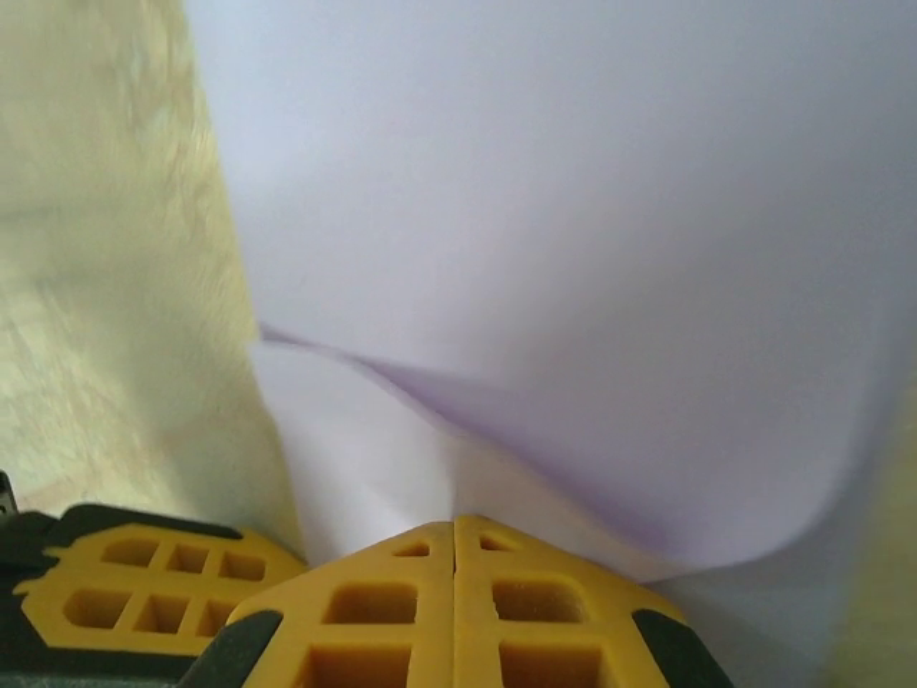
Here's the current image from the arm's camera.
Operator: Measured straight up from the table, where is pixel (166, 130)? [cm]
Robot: 0.0 centimeters
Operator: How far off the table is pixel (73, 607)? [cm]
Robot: 4.4 centimeters
